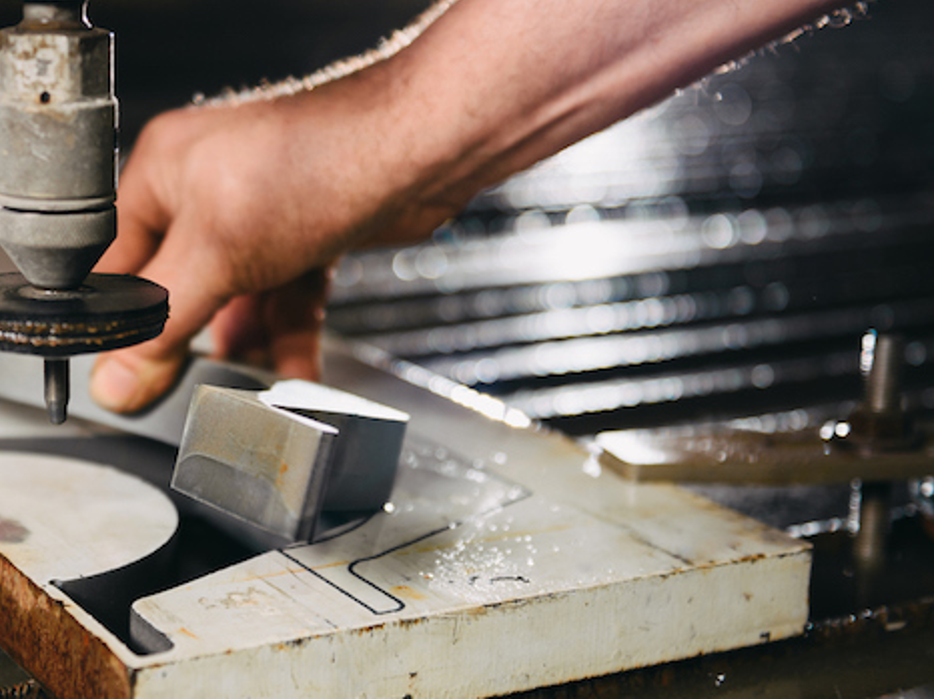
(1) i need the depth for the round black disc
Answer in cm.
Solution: 51.1 cm.
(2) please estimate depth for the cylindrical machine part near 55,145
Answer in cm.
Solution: 51.1 cm.
